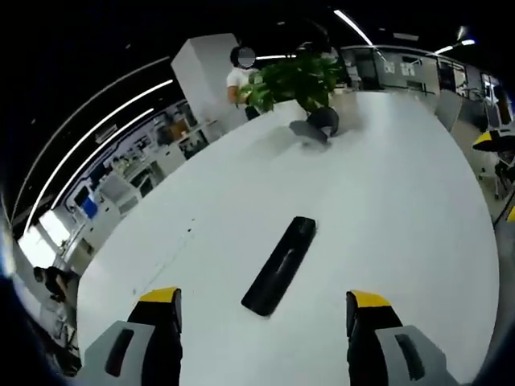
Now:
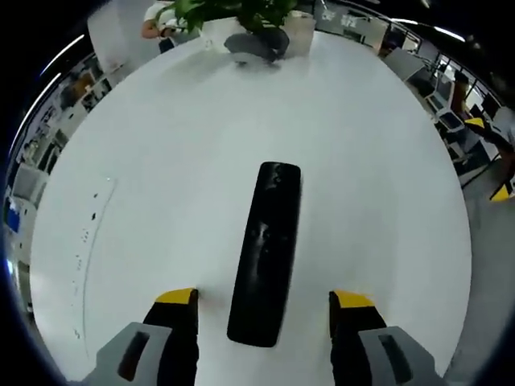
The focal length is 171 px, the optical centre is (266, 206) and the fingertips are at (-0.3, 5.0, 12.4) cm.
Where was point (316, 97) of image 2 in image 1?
[353, 169]
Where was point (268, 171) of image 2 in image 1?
[296, 221]
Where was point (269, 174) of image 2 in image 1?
[296, 223]
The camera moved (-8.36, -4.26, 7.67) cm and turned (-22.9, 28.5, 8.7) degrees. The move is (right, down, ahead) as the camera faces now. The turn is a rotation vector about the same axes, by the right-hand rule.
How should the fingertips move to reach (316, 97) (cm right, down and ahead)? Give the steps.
Match in image 1: (353, 169)
Lens distortion: large, but it has little effect on this depth
With the camera's turn undone = (353, 169) rotated by (22.9, -28.5, -8.7) degrees = (255, 87)
Disparity in x = 255 − 316 = -61 px
Pixels from centre = 255 − 266 = -11 px
Depth = (focal length × move right − pixels from centre × move ahead) ÷ disparity = (171 × (-8.36) − (-11) × 7.67) ÷ (-61) = (-1429.56 − (-84.37)) ÷ (-61) = -1345.19 ÷ (-61) = 22.1 cm
Right of the camera ≈ 7.9 cm
Down from the camera ≈ -17.2 cm
From the fingertips = (right, down, depth) − fingertips = (7.9, -17.2, 22.1) − (-0.3, 5.0, 12.4) = (8.2, -22.2, 9.7) cm
Between the fingers? no
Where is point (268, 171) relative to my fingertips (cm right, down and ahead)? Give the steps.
Match in image 1: (296, 221)
Lens distortion: small
With the camera's turn undone = (296, 221) rotated by (22.9, -28.5, -8.7) degrees = (203, 151)
Disparity in x = 203 − 268 = -65 px
Pixels from centre = 203 − 266 = -63 px
Depth = (focal length × move right − pixels from centre × move ahead) ÷ disparity = (171 × (-8.36) − (-63) × 7.67) ÷ (-65) = (-1429.56 − (-483.21)) ÷ (-65) = -946.35 ÷ (-65) = 14.6 cm
Right of the camera = (x − centre x) × depth ÷ focal length = (268 − 266) × 14.6 ÷ 171 = 0.2 cm
Down from the camera = (y − centre y) × depth ÷ focal length = (171 − 206) × 14.6 ÷ 171 = -3.0 cm
From the fingertips = (right, down, depth) − fingertips = (0.2, -3.0, 14.6) − (-0.3, 5.0, 12.4) = (0.5, -8.0, 2.2) cm
Between the fingers? no
